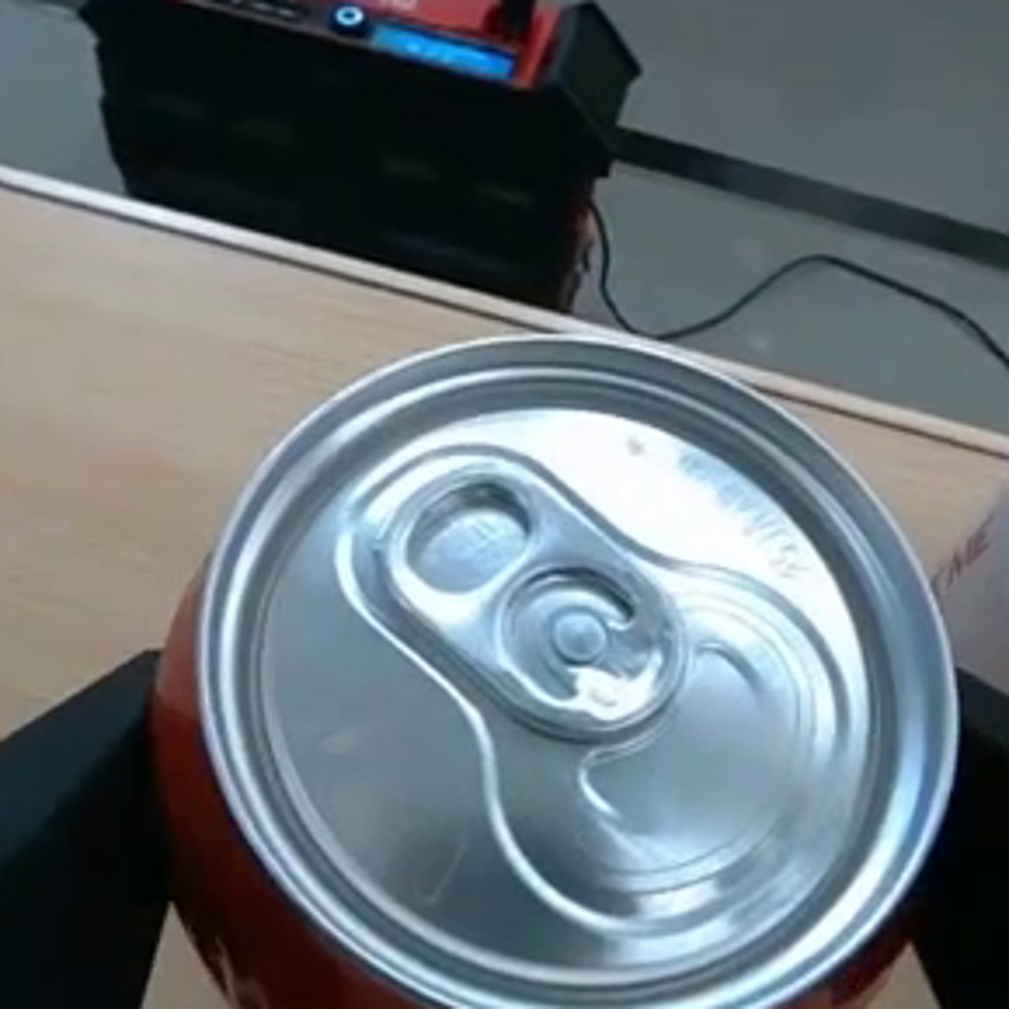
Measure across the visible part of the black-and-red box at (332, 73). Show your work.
Physical span ≈ 55.9 cm
Endpoints: (81, 6), (619, 151)
Span in the image = sqrt((619 - 81)^2 + (151 - 6)^2) = 557 px
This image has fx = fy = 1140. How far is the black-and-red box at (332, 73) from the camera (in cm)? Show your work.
Depth = focal length * physical span / span in the image = 1140 * 55.9 / 557 = 114.4 cm
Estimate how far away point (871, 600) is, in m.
0.090
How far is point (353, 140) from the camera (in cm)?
117.0
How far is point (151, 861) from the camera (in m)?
0.086
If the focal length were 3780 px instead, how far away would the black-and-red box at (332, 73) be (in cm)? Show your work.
Depth = focal length * physical span / span in the image = 3780 * 55.9 / 557 = 379.4 cm
